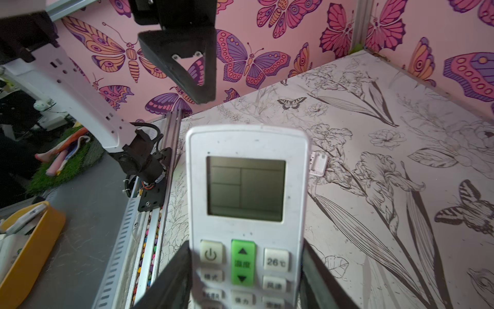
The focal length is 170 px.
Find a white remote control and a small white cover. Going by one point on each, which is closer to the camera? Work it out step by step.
White remote control: pixel (246, 187), depth ≈ 7.8 cm
Small white cover: pixel (318, 163), depth ≈ 38.7 cm
Comparison: 7.8 < 38.7
Closer: white remote control
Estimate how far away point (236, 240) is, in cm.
8.2
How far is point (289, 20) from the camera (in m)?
0.58
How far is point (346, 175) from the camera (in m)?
0.36
